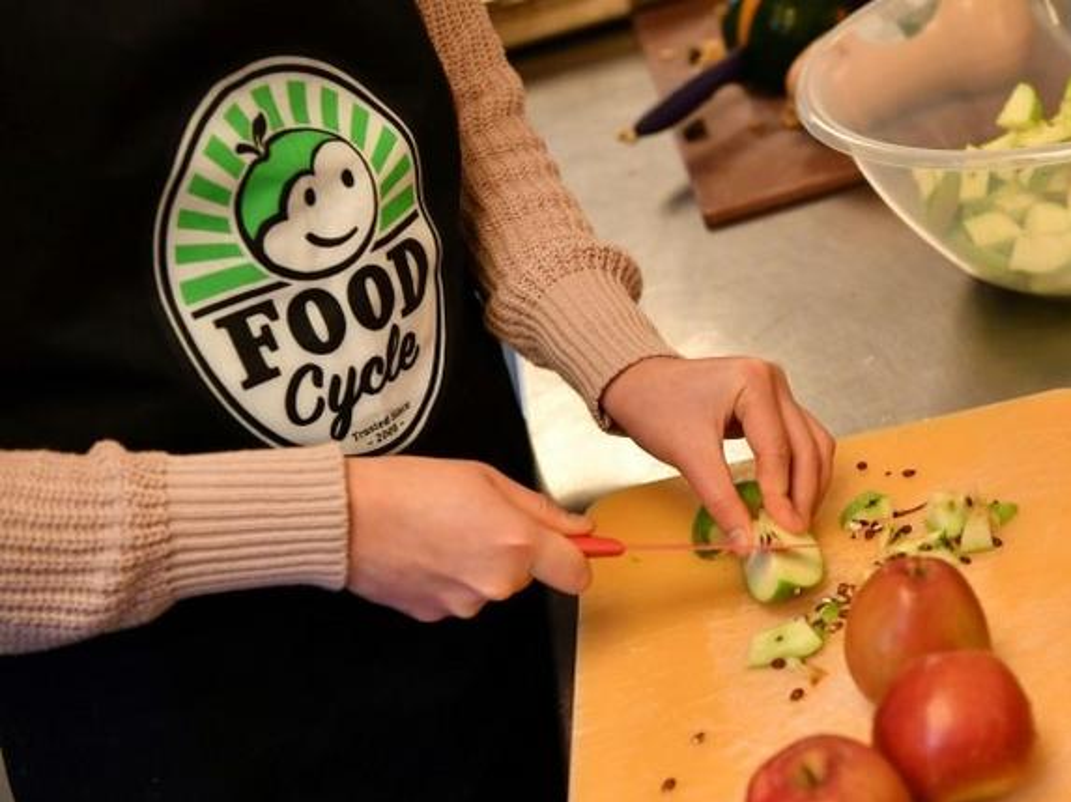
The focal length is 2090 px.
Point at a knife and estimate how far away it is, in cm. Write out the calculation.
Pixel: (621, 546)
Edges: (569, 539), (817, 548)
Size in pixels = sqrt((817 - 569)^2 + (548 - 539)^2) = 248 px
Real size: about 12.8 cm
Depth = focal length * real size / size in pixels = 2090 * 12.8 / 248 = 107.9 cm
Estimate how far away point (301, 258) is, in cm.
107.7
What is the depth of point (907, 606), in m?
0.971
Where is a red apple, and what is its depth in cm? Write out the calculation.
Pixel: (909, 619)
Edges: (847, 662), (967, 582)
Size in pixels = sqrt((967 - 847)^2 + (662 - 582)^2) = 144 px
Real size: about 6.7 cm
Depth = focal length * real size / size in pixels = 2090 * 6.7 / 144 = 97.2 cm
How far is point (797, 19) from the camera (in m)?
1.526
